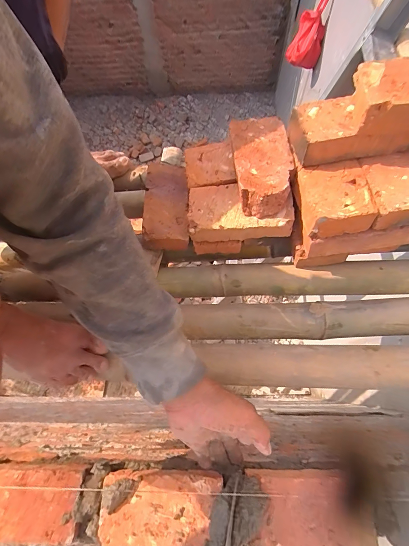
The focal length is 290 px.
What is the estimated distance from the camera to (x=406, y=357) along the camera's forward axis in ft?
1.32

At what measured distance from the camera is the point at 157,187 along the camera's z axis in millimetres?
490

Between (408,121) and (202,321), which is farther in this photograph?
(202,321)

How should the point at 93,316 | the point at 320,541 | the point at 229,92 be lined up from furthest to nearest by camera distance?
the point at 229,92, the point at 320,541, the point at 93,316

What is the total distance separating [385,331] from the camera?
1.473 ft

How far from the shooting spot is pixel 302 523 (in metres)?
0.35

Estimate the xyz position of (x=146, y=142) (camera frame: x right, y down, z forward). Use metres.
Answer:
(-0.531, -1.189, 2.623)

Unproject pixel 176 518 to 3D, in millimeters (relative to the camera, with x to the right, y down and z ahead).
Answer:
(-35, 309, 364)

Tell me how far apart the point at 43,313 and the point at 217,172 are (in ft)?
1.19

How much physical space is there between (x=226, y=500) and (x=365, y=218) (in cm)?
38.7

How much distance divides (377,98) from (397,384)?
36.6cm

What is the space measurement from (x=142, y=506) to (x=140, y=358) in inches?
8.62

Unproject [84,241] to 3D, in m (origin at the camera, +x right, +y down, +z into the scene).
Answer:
(-0.108, -0.028, 0.259)

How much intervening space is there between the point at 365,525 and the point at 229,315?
30.7cm

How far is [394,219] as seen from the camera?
1.213ft

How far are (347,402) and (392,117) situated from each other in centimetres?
151.2

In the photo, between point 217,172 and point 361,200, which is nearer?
point 361,200

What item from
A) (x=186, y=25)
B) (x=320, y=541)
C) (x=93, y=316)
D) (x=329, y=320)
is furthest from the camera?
(x=186, y=25)

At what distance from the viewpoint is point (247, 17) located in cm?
183.1

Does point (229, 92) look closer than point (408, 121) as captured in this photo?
No

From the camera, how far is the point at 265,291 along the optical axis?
1.597ft

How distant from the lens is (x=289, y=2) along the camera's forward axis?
4.973 feet

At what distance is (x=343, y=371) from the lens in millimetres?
409
